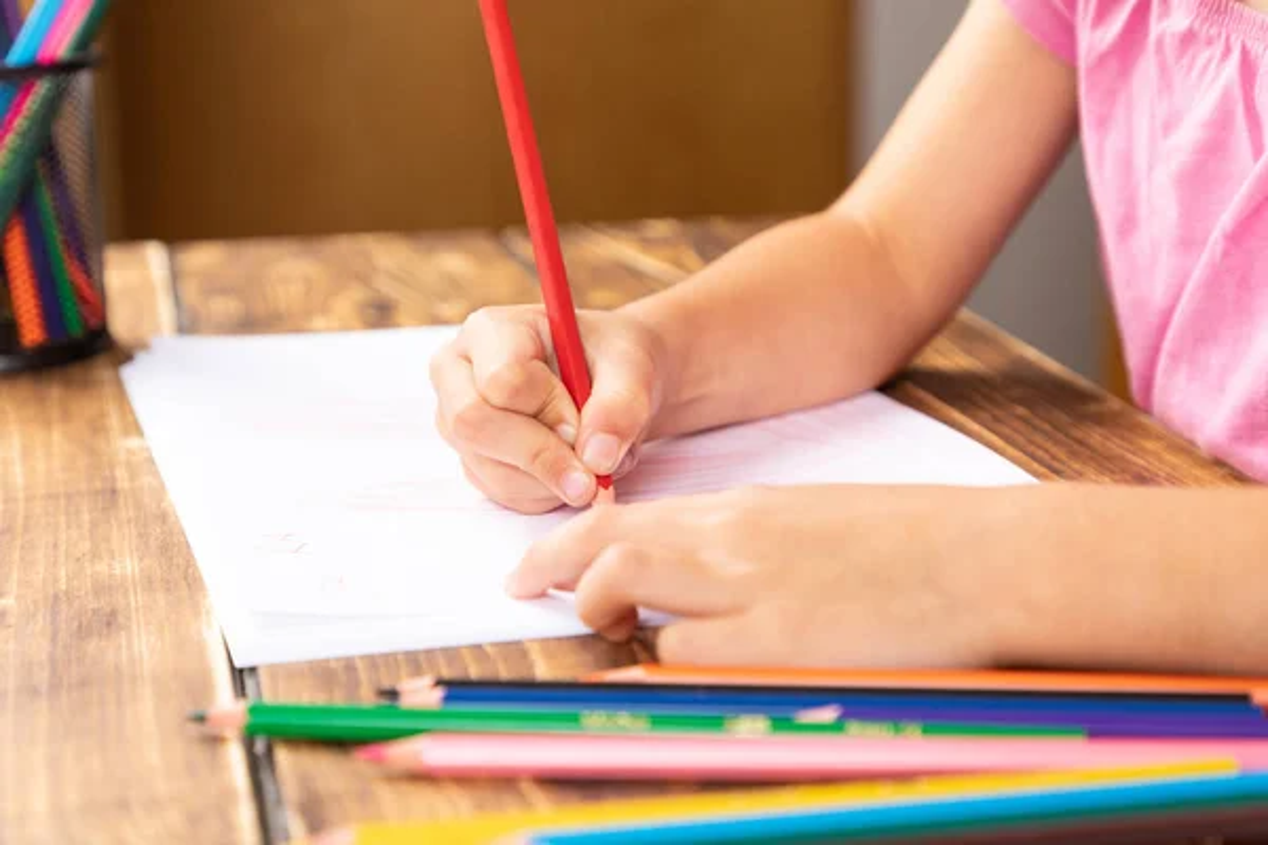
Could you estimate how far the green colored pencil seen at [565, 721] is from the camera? 18.9 inches
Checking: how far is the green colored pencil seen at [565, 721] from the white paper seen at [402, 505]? 7.1 inches
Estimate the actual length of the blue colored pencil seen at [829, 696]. 6.2 inches
